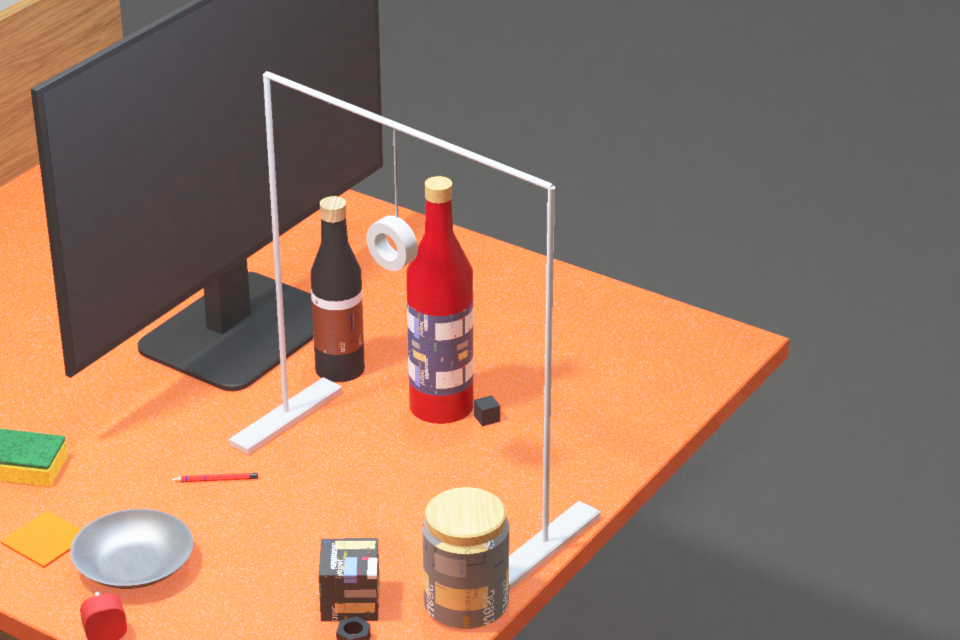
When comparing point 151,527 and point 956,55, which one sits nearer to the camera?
point 151,527

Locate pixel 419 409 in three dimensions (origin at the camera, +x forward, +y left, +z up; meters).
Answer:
(2.685, 0.071, -0.104)

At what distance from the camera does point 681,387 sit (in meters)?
2.746

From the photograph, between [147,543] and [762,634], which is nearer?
[147,543]

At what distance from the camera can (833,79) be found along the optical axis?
5.065 metres

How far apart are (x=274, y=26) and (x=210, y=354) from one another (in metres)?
0.405

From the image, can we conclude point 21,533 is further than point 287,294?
No

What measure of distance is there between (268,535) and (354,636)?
0.700 ft

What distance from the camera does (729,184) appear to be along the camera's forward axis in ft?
15.348

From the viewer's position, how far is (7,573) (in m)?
2.458

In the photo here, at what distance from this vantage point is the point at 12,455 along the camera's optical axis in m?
2.583

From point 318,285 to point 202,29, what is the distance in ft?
1.075

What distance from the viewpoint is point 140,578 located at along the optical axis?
8.018 feet

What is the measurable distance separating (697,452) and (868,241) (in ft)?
2.596

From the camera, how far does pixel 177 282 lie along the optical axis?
269.8cm

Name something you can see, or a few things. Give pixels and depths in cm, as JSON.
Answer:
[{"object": "pencil", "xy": [217, 477], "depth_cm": 259.0}]

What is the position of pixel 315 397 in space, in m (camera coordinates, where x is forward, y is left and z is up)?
(2.709, 0.193, -0.091)

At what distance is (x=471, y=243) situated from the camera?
302.3cm
